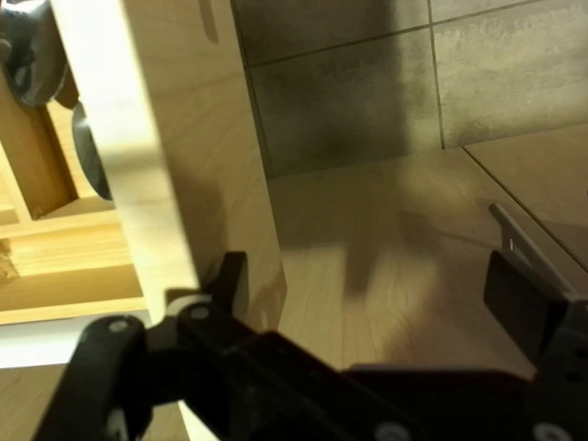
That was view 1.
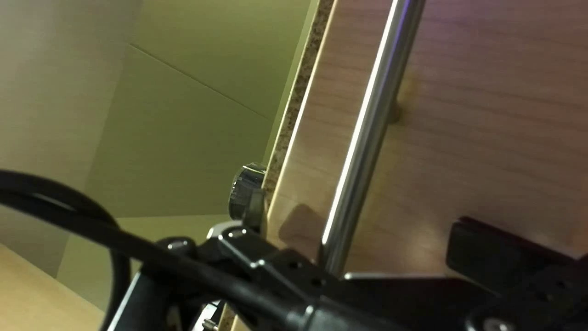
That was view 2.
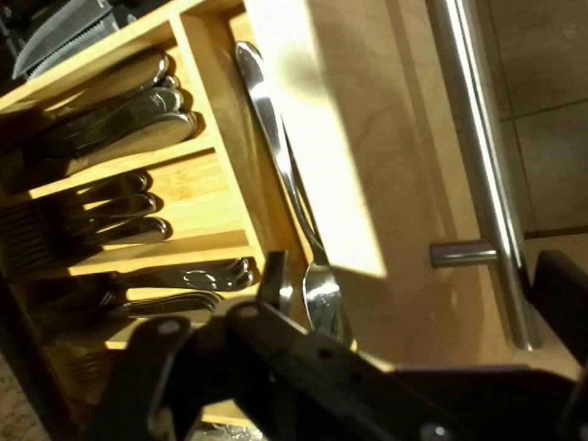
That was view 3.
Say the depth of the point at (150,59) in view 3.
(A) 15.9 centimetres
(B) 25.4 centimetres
B

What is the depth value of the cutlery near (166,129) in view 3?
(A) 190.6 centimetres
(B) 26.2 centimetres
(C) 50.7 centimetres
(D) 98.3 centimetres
B

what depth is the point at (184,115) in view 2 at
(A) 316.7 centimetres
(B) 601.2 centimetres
A

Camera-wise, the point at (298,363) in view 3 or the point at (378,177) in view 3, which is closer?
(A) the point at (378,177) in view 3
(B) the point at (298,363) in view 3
B

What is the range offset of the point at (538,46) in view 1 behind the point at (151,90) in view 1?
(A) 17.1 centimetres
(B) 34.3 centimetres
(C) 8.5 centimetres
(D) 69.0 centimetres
D

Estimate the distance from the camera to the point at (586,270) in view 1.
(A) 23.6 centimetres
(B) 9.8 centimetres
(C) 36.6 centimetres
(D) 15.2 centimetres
C

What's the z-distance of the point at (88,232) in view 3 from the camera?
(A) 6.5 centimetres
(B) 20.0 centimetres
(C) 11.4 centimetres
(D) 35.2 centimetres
D

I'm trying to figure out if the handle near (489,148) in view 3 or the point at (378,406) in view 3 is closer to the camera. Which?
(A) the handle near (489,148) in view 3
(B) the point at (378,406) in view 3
B

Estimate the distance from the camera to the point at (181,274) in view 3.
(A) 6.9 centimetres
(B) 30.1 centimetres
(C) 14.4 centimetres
B

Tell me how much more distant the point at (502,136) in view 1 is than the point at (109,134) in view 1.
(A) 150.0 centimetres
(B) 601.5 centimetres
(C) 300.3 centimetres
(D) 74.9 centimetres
D

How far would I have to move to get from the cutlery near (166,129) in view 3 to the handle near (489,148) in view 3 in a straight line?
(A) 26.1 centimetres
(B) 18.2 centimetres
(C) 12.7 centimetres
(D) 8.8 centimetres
B

